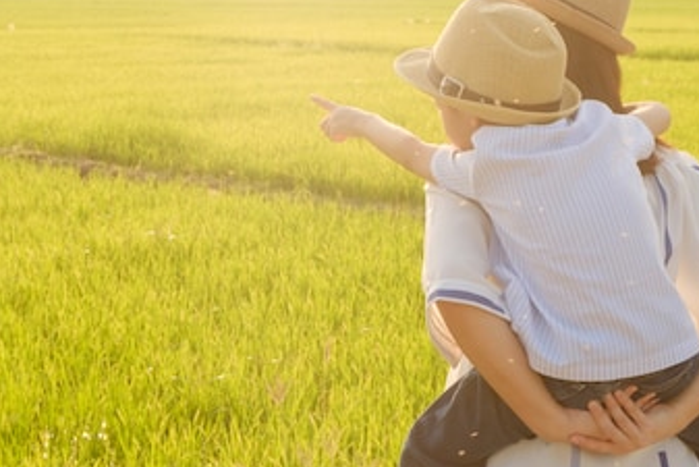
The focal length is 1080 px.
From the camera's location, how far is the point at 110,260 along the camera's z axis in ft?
15.4

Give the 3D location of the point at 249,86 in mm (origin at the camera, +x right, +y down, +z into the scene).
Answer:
(-1128, -1668, 12101)

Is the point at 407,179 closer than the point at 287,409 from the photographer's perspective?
No

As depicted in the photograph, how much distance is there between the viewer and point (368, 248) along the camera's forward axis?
5.00m

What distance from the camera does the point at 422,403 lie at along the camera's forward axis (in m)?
3.14

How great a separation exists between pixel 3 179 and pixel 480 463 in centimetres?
565

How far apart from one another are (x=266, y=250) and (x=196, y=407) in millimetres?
1823

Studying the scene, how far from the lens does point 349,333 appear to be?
3.76m

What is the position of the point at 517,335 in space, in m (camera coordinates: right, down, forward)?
(0.22, 0.13, 1.46)

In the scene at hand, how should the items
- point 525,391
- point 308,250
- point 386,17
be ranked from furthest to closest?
point 386,17, point 308,250, point 525,391

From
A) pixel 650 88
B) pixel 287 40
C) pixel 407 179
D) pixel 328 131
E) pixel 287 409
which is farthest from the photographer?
pixel 287 40

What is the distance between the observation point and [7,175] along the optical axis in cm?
676

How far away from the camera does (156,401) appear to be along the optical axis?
3.07 metres

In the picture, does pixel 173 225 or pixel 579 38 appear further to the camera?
pixel 173 225

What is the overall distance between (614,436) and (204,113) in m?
8.52

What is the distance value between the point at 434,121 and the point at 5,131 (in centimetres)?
351

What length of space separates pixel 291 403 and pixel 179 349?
1.91 feet

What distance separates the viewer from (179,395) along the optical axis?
10.3ft

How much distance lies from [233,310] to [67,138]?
4718mm

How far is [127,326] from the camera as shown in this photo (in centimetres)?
371

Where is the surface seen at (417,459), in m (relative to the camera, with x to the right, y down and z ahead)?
(0.10, 0.32, 1.56)

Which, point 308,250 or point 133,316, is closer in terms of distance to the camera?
point 133,316

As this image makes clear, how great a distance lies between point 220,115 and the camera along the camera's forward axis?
961 cm
